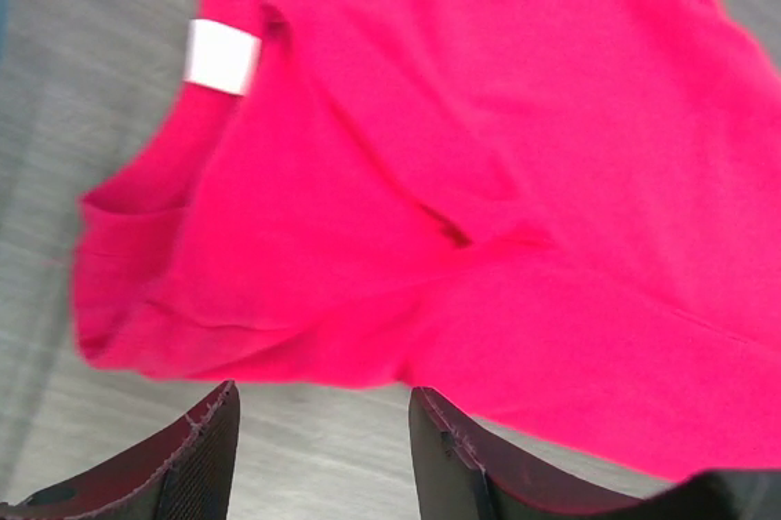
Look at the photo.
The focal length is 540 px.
The horizontal direction the pink cloth at column 507, row 206 must move in the image to reach the white label is left.
Vertical direction in the photo, the white label to the pink cloth at column 507, row 206: down.
